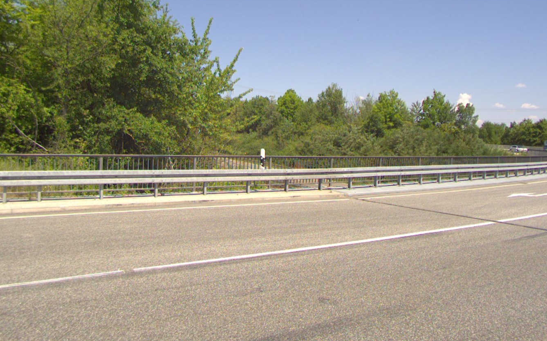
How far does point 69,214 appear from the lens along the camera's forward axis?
7.56 meters

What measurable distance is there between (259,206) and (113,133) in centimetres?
921

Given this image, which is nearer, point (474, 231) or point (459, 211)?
point (474, 231)

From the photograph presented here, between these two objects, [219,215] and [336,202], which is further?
[336,202]

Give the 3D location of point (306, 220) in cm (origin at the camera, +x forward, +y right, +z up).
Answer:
(801, 61, -93)

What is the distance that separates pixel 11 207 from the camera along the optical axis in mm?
7694

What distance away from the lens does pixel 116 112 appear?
14306mm

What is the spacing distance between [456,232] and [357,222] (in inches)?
66.7

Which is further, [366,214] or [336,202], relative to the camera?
[336,202]

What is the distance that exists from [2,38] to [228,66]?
9.51 metres

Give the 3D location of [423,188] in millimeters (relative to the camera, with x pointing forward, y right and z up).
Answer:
(14996, 5279, -584)

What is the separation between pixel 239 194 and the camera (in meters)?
10.6

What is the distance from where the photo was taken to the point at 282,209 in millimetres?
9153

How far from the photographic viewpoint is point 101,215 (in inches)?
301

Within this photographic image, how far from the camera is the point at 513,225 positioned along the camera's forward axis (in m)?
8.68

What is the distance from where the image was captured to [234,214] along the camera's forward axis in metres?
8.44

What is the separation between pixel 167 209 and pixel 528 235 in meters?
6.88

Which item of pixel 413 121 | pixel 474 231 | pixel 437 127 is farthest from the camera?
pixel 413 121

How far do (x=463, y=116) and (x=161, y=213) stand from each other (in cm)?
7133

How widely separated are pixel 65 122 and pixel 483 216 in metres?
13.1

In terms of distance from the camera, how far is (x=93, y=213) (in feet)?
25.1

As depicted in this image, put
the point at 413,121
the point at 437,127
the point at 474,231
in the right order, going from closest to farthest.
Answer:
the point at 474,231
the point at 437,127
the point at 413,121

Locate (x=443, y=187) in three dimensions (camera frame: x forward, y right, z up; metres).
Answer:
(15.67, 6.20, -0.56)
